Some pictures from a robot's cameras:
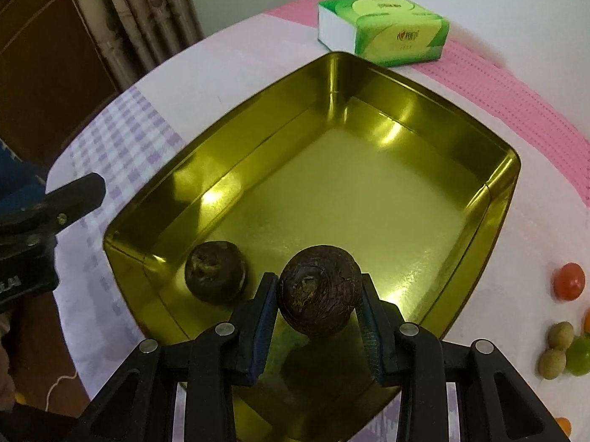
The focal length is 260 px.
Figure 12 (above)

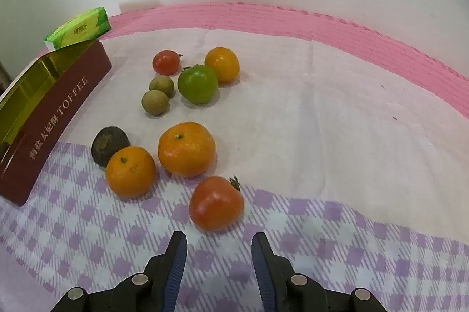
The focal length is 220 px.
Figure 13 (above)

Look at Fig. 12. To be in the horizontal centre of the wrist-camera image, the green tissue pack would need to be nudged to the left.
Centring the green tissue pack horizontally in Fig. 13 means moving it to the right.
